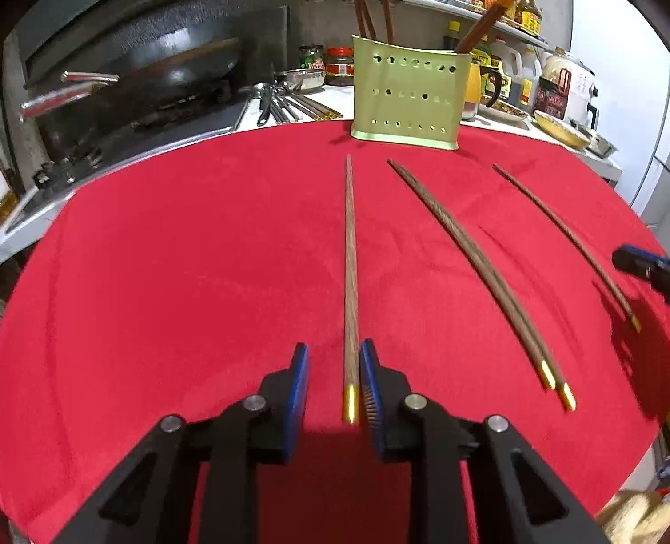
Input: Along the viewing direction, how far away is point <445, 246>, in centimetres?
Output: Approx. 18.3 cm
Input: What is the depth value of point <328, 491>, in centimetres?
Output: Approx. 8.7 cm
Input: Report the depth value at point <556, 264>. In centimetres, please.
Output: Approx. 17.2 cm
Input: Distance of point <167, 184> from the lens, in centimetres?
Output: Approx. 25.5 cm
